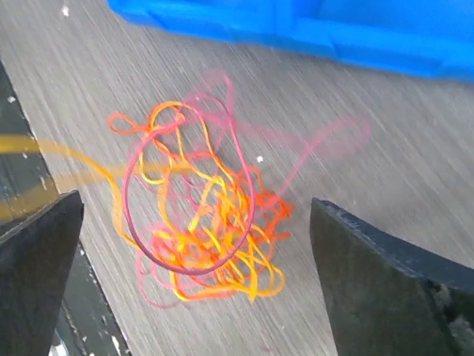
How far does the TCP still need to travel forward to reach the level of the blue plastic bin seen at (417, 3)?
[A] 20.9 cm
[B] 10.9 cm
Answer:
[A] 20.9 cm
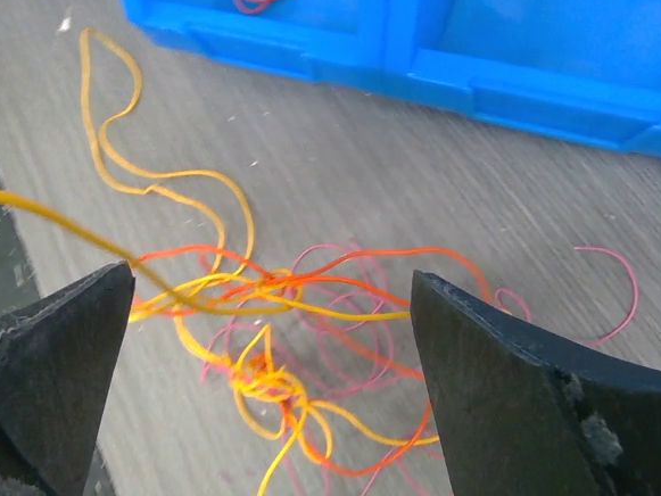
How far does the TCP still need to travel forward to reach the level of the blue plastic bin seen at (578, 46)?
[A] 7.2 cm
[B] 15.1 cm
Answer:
[B] 15.1 cm
